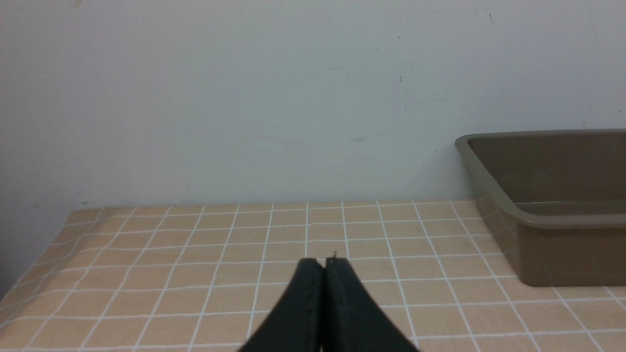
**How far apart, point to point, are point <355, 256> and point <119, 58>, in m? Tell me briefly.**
Around 0.352 m.

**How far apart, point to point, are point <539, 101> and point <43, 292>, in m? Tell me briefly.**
Around 0.584 m.

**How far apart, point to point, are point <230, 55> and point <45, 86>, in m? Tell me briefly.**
Around 0.224 m.

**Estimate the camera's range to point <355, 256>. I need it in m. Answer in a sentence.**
It's roughly 0.472 m from the lens.

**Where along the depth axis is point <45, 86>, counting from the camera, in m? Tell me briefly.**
Around 0.526 m.

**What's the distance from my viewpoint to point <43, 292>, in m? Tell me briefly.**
Roughly 0.429 m from the viewpoint.

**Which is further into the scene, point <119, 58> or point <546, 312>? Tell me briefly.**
Point <119, 58>, by depth.

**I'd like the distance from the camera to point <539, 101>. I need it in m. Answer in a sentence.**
The depth is 0.540 m.

